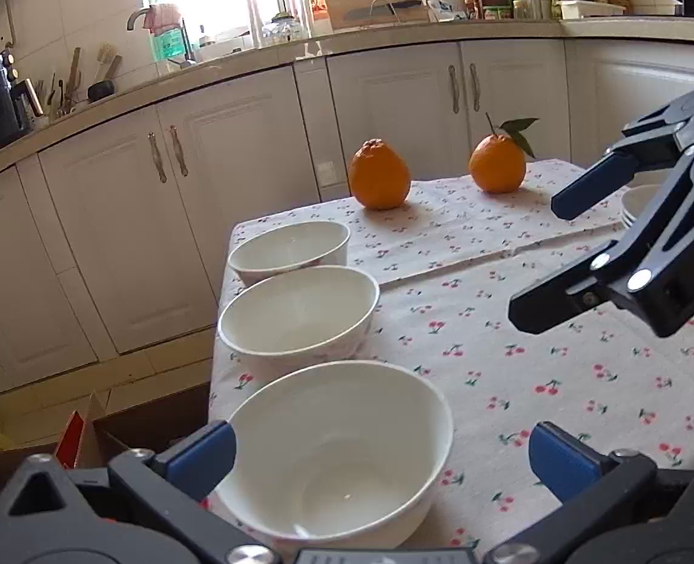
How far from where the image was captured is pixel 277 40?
4.487 ft

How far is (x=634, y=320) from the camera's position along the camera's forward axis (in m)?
0.288

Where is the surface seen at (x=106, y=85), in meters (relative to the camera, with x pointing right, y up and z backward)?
(-0.856, 0.704, -1.328)

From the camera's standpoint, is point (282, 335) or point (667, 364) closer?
point (667, 364)

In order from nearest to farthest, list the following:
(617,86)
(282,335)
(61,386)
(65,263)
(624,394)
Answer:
(624,394)
(282,335)
(617,86)
(65,263)
(61,386)

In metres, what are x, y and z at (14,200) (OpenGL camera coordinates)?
(-0.955, 0.253, -1.021)

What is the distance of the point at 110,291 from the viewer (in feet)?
3.966

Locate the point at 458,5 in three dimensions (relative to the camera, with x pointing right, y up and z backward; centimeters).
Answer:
(40.6, 108.8, -148.0)

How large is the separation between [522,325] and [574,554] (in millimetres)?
121

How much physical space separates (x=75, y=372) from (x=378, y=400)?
4.642 feet

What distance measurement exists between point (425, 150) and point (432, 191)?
678 mm

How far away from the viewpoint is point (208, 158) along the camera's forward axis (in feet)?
3.703

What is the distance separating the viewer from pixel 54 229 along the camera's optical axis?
109.1cm

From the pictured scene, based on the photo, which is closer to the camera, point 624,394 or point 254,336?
point 624,394

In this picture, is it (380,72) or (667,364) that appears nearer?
(667,364)

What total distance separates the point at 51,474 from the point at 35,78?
1.811 m

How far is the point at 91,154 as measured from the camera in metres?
1.041

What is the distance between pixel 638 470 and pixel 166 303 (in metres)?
1.334

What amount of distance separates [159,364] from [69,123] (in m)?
0.785

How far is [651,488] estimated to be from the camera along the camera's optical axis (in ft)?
0.240

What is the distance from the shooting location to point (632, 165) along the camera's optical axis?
0.196m

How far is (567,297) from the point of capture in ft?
0.484

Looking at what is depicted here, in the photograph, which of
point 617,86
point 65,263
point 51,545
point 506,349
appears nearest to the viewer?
point 51,545
